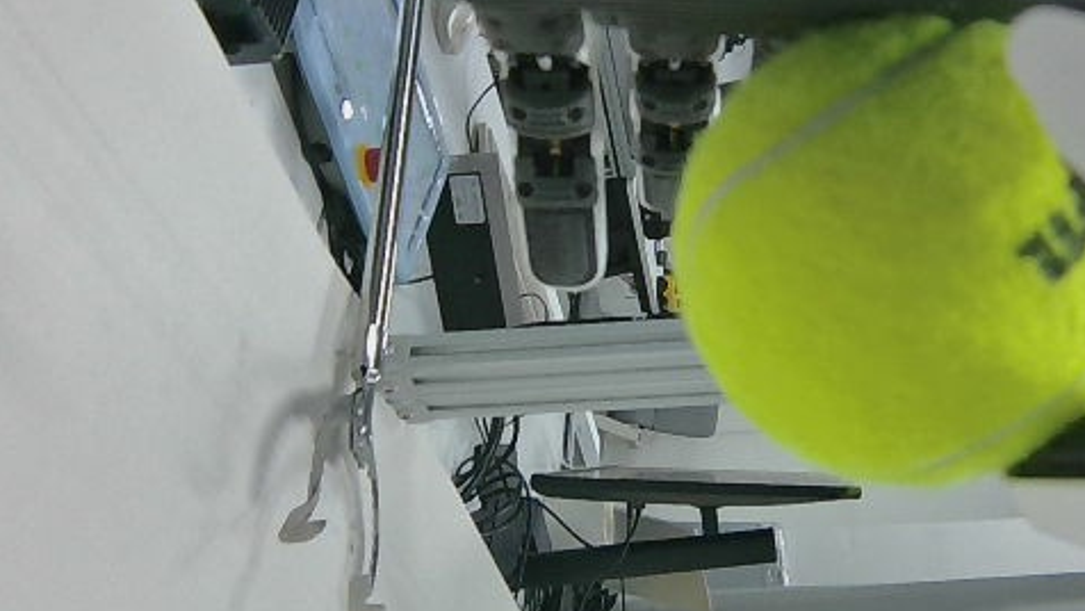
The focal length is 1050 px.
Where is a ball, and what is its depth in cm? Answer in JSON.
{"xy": [908, 302], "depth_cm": 11.6}
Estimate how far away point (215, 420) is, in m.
0.503
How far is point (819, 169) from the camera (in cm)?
11.5
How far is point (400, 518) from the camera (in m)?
0.731
